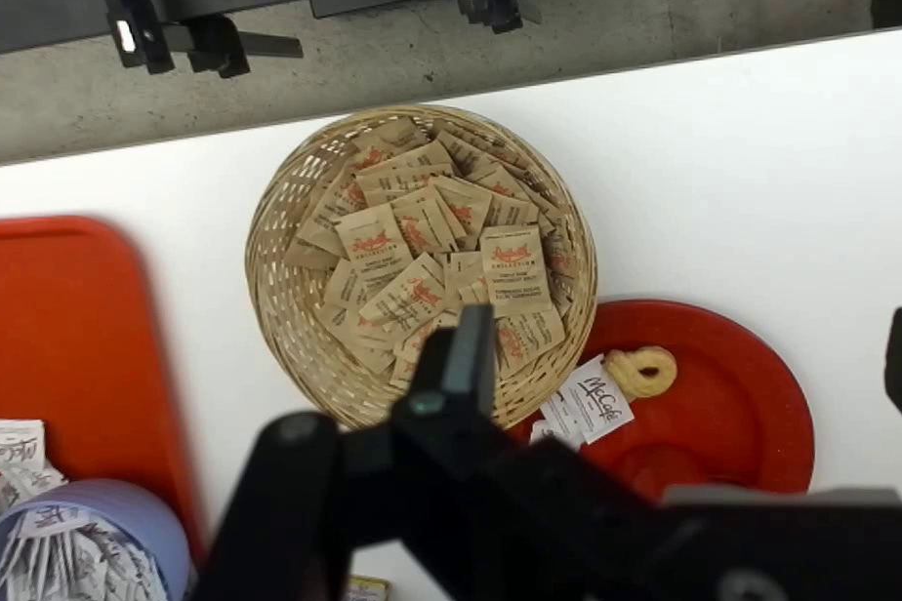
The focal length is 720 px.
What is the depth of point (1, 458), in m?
0.632
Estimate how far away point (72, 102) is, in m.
1.423
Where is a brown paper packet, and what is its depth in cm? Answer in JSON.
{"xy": [510, 246], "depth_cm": 50.5}
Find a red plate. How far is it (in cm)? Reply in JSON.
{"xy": [718, 431], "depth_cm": 56.9}
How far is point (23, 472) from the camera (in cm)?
63.3
